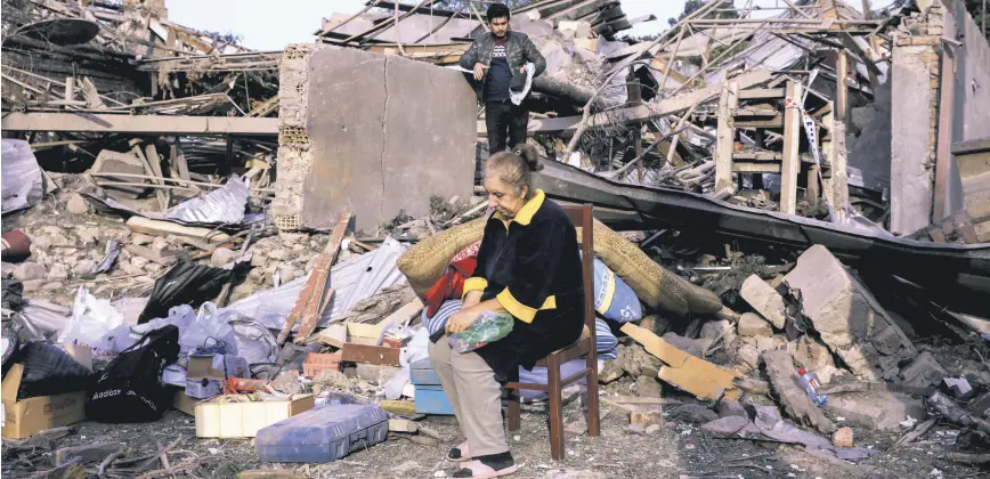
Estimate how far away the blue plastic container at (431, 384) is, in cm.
475.0
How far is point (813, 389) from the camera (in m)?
5.219
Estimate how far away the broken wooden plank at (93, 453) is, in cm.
418.0
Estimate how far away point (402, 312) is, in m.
6.711
